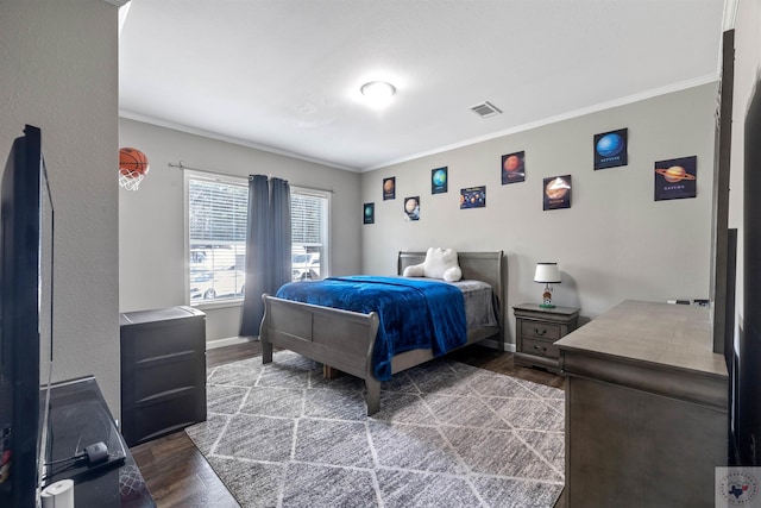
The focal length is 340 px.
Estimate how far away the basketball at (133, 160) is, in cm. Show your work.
Endpoints: (118, 163), (148, 163)
Actual size ≈ 23.6 cm
Size in the image = 148 - 118 = 30 px
Distance from the camera = focal length × actual size / size in the image = 340 × 23.6 / 30 = 267.5 cm
